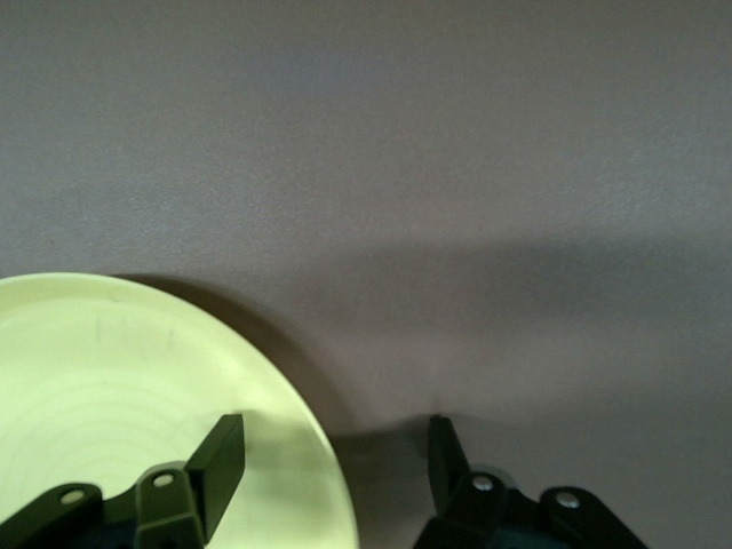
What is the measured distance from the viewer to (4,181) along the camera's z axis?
15.4cm

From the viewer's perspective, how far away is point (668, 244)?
0.14 metres

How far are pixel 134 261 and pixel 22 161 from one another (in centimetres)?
5.3

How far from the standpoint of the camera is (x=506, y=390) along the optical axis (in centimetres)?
14.8

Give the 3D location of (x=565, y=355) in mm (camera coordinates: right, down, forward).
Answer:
(65, 26, 146)

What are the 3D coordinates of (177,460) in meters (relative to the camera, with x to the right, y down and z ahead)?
(-0.066, 0.063, 0.151)

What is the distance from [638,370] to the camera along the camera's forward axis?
145mm

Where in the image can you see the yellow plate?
(114, 388)

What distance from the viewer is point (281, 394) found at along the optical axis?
141mm

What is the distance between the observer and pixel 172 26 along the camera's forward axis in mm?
148

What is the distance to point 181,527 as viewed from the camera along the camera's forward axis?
0.294 feet

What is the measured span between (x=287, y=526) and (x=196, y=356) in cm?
6.6

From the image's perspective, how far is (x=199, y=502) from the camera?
0.12 metres

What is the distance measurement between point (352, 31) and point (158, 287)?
10.9 cm

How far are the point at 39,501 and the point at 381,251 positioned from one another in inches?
4.39
